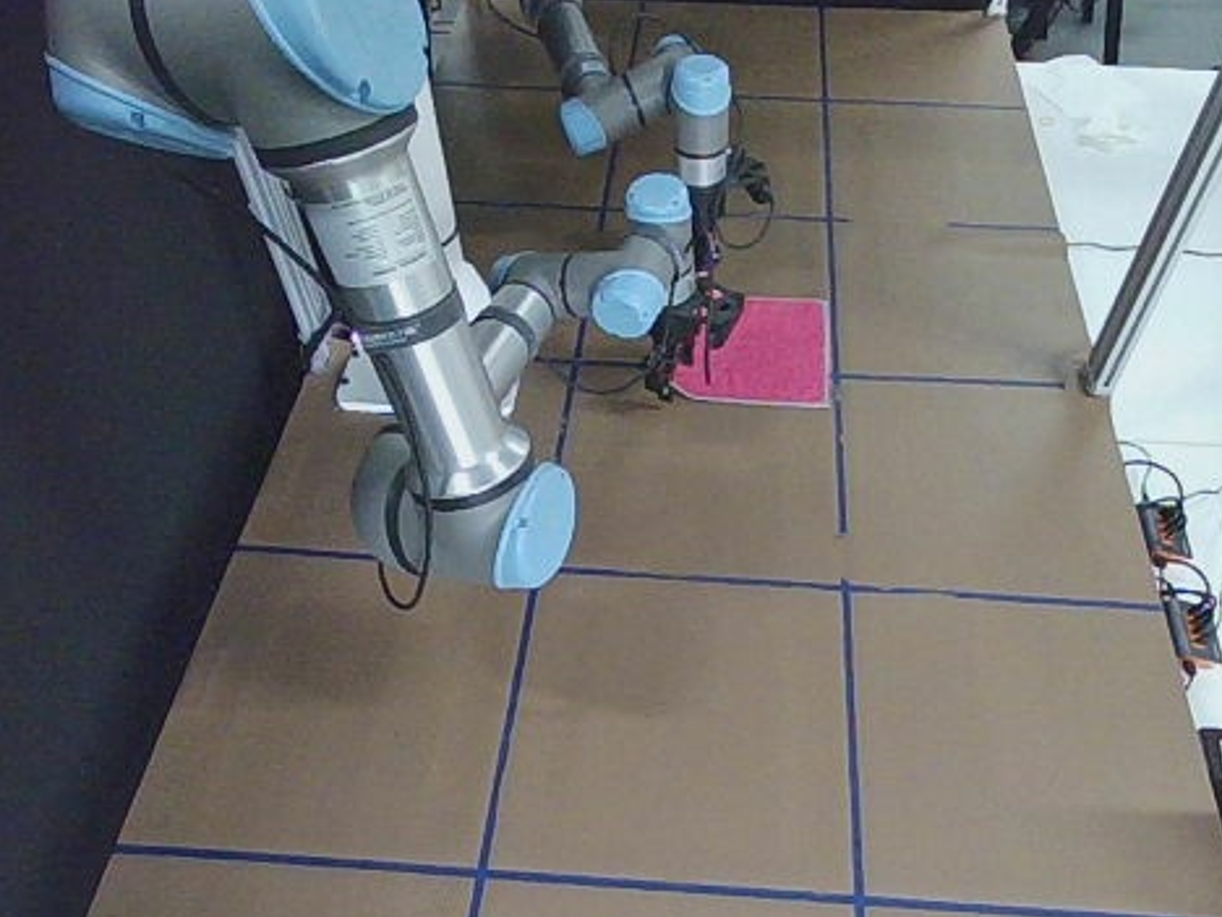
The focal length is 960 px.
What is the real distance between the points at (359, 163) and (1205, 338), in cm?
155.4
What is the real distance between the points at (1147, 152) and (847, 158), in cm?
71.1
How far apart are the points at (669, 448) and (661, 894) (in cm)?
64.5
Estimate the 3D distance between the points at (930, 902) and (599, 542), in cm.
60.1
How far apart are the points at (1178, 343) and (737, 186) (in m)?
0.85
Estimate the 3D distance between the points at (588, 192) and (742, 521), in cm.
80.9
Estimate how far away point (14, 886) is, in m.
1.02
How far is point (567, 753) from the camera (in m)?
1.10
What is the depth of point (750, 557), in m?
1.27
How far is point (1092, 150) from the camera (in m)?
2.02
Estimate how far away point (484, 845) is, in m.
1.04
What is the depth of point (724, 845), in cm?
103.9
